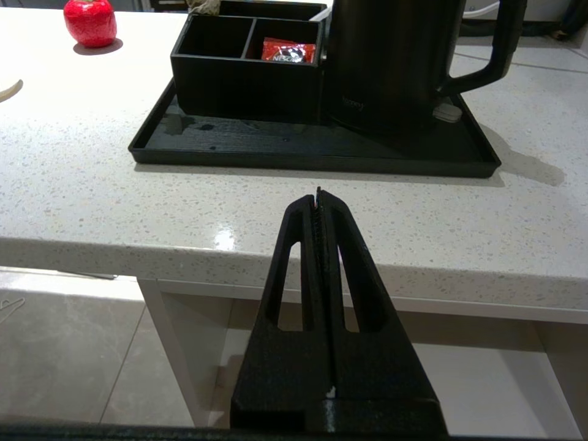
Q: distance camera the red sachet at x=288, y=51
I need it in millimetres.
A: approx. 462 millimetres
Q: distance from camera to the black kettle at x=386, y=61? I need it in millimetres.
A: approx. 382 millimetres
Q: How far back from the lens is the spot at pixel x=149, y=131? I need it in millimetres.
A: approx. 400 millimetres
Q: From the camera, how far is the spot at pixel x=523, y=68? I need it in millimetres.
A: approx. 581 millimetres
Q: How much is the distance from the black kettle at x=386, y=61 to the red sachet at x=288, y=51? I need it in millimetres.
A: approx. 132 millimetres
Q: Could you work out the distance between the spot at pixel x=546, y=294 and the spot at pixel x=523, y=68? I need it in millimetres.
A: approx. 411 millimetres
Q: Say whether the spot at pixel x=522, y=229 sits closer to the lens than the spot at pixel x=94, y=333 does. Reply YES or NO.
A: YES
